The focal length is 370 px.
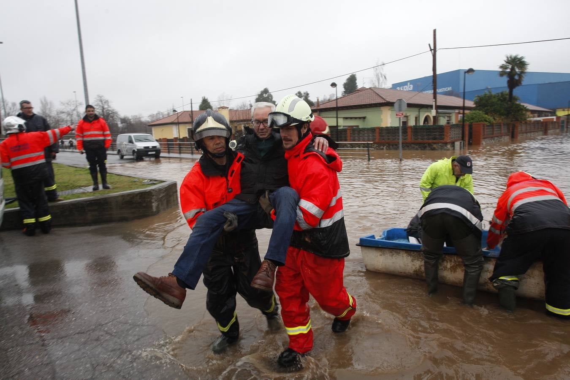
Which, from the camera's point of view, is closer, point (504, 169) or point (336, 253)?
point (336, 253)

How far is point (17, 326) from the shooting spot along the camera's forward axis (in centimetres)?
354

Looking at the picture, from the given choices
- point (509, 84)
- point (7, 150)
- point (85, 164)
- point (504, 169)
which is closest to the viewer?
point (7, 150)

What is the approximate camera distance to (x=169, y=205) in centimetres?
860

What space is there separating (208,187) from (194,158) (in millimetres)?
21913

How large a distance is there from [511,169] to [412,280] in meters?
11.9

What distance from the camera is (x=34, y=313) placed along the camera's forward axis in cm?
380

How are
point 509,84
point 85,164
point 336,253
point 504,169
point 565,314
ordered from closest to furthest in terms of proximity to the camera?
1. point 336,253
2. point 565,314
3. point 504,169
4. point 85,164
5. point 509,84

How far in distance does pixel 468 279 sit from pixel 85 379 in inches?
140

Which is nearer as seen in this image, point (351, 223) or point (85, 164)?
point (351, 223)

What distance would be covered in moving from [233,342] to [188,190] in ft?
4.68

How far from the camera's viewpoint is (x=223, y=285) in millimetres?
3092

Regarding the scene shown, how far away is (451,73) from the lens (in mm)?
66938

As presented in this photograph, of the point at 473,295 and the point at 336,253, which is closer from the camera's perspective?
the point at 336,253

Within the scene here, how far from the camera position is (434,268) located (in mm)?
4043

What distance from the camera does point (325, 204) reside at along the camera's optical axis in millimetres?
2717

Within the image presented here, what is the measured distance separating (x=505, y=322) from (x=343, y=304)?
1.68 meters

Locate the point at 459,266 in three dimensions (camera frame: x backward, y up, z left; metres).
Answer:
(-4.10, -0.84, -1.91)

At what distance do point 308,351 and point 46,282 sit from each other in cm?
349

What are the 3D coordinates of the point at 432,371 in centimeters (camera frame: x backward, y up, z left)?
(-289, -140, -113)

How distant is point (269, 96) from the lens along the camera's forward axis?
213ft

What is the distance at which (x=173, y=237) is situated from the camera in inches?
255

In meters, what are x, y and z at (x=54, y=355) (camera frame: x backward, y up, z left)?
(-3.08, -1.36, 1.89)
